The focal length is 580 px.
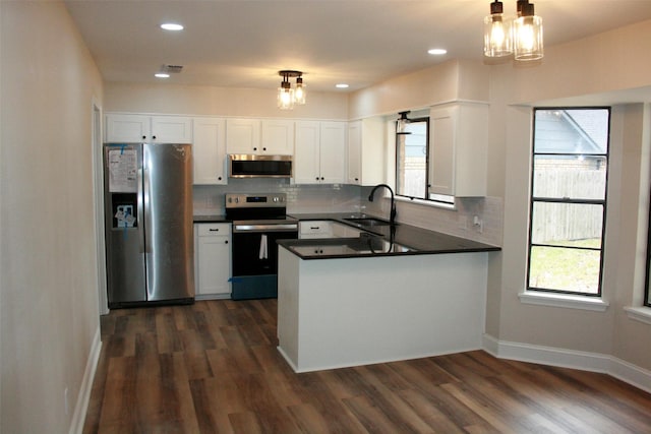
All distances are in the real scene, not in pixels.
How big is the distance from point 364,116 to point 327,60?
5.67 feet

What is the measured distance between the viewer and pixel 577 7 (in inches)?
126

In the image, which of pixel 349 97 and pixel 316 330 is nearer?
pixel 316 330

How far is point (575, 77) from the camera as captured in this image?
13.1 ft

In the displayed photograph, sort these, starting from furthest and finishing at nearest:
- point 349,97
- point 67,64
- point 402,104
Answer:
point 349,97 → point 402,104 → point 67,64

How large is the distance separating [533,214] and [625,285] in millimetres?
831

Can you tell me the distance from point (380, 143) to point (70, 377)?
446 cm

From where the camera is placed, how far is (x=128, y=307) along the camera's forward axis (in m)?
6.11

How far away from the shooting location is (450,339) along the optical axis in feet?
15.5

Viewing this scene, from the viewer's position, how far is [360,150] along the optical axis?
21.8 ft

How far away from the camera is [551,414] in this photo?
3633 mm

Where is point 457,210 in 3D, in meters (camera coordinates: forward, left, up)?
(5.18, -1.18, 0.05)

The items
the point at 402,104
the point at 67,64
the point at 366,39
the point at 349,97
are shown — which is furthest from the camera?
the point at 349,97

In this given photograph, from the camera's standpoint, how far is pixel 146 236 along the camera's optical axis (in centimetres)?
604

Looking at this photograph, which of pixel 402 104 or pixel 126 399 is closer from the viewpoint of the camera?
pixel 126 399

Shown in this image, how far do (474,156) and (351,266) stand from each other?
4.72 ft

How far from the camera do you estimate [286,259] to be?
14.9 feet

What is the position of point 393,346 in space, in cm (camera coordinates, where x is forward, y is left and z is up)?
(453, -53, -102)

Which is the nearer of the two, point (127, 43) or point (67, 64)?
point (67, 64)

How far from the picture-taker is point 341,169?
7086 millimetres

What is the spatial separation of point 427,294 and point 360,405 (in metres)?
1.21

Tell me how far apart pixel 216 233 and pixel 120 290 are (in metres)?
1.16

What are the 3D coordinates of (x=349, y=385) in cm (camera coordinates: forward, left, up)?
(405, -17, -119)
